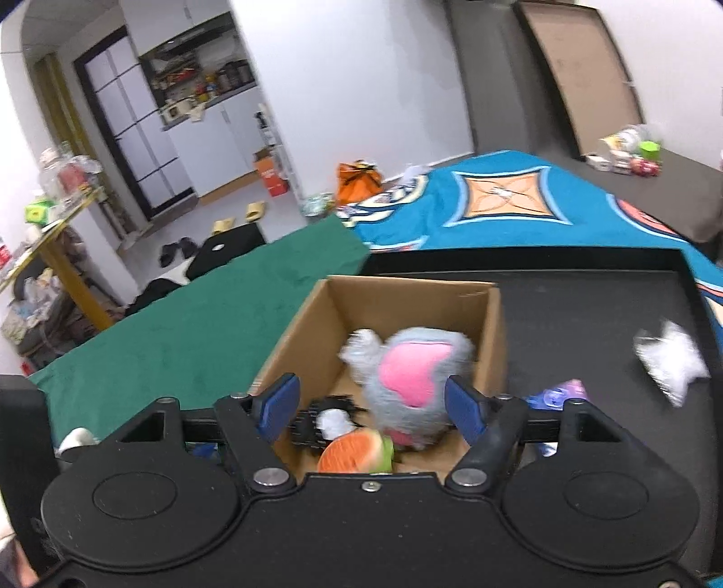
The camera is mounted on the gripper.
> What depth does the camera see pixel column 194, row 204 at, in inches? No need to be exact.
97in.
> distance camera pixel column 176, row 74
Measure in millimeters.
1944mm.
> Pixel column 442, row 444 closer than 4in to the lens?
Nope.
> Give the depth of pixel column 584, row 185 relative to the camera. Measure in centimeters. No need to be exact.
45cm.
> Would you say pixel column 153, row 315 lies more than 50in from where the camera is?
Nope.
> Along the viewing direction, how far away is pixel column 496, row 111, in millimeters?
1245mm.
